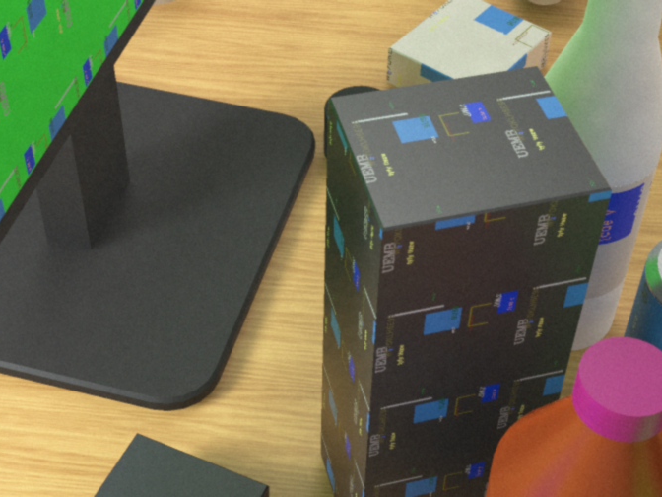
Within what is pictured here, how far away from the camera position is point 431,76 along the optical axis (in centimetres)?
74.5

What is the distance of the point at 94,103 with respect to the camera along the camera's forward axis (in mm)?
619

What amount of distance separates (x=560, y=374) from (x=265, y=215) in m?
0.25

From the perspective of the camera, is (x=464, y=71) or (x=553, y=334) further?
(x=464, y=71)

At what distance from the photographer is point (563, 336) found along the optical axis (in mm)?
450

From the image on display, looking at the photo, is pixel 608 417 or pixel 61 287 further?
pixel 61 287

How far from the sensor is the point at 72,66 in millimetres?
558

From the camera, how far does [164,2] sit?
826mm

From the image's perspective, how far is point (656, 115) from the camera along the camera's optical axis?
52.9cm

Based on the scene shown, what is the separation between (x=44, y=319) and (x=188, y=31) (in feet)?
0.85

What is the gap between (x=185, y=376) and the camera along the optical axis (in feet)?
1.97

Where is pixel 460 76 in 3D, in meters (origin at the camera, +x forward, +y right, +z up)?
(0.737, 0.077, 0.102)

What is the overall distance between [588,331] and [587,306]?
0.02m

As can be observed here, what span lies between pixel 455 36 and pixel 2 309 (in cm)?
32.1

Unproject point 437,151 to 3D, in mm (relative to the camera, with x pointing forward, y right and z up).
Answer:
(408, 35, 32)

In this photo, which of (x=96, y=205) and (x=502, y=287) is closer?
(x=502, y=287)

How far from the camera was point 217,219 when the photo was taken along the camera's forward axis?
67.5 centimetres

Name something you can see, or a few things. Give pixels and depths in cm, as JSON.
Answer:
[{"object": "box", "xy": [448, 276], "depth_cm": 40.8}]
